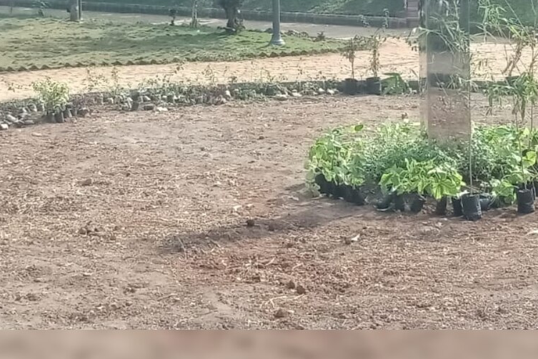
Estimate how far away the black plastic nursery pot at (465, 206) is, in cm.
561.7
